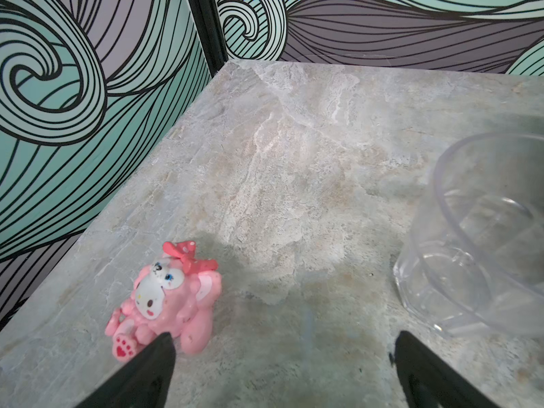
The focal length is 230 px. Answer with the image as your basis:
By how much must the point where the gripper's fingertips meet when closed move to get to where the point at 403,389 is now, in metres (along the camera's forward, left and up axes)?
(-0.011, -0.046, -0.012)

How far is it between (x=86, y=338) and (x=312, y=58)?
437mm

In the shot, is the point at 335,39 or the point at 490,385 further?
the point at 335,39

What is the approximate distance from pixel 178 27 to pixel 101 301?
0.364m

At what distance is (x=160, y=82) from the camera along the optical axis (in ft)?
1.130

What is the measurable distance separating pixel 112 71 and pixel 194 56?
0.158 m

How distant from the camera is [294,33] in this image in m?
0.374

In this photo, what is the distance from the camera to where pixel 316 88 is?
12.62 inches

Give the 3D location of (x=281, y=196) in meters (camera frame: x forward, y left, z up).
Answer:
(0.218, -0.009, 0.006)

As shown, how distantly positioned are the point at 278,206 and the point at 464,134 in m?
0.215

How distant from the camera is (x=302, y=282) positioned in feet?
0.552

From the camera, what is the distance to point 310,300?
0.526 feet

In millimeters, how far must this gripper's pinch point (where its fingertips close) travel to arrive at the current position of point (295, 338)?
64

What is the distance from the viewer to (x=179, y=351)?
0.501 feet

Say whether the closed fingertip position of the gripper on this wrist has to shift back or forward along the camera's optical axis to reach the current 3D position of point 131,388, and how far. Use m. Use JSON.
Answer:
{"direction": "back", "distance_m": 0.025}

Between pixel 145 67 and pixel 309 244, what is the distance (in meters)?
0.311

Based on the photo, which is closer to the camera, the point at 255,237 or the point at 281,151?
the point at 255,237

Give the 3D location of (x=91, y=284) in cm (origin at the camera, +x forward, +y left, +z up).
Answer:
(19.0, 14.4, -6.0)

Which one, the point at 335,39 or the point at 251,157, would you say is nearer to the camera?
the point at 251,157

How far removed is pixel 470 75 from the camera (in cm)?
29.8

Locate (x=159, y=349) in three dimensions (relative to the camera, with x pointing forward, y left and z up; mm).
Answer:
(83, 40, -49)

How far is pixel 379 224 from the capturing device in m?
0.187

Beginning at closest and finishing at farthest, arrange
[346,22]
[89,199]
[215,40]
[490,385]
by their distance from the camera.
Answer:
1. [490,385]
2. [89,199]
3. [346,22]
4. [215,40]

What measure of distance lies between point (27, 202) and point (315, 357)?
0.930 ft

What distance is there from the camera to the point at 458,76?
30.0cm

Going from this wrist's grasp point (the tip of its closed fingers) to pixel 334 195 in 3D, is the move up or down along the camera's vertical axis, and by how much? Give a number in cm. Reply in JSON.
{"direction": "up", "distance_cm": 6.0}

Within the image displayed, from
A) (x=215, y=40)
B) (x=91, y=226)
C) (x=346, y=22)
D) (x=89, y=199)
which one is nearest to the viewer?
(x=91, y=226)
